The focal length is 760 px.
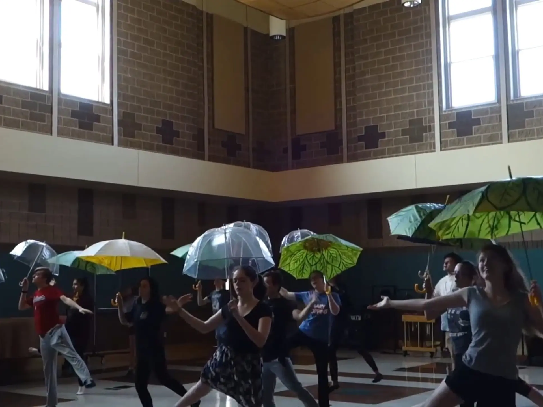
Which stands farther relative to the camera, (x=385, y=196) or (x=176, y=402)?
(x=385, y=196)

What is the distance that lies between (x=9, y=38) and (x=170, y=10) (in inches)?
148

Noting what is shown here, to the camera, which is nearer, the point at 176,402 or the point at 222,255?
the point at 222,255

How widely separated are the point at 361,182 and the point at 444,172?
1780 mm

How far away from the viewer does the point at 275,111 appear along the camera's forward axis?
1777 cm

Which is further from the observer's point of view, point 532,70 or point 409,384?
point 532,70

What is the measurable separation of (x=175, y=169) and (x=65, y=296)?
6.40 meters

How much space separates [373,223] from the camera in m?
16.7

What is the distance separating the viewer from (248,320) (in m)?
5.29

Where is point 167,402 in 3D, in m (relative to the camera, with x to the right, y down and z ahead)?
(-1.29, 2.47, 9.45)

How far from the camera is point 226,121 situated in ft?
55.4

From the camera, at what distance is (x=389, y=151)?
628 inches

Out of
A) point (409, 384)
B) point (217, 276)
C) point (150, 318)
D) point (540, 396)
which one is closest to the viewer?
point (540, 396)

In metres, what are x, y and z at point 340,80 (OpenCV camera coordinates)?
(1.52, -2.70, 16.77)

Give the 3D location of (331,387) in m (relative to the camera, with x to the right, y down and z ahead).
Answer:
(0.75, 2.31, 9.56)

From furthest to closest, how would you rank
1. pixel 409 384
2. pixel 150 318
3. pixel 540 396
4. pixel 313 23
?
pixel 313 23
pixel 409 384
pixel 150 318
pixel 540 396

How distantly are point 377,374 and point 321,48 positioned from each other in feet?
27.8

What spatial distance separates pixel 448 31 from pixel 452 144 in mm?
2345

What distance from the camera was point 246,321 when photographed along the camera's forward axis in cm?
523

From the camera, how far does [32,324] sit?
41.3 feet

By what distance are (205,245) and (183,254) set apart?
3.06m

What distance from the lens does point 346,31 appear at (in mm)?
16801

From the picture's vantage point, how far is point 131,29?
49.5 ft
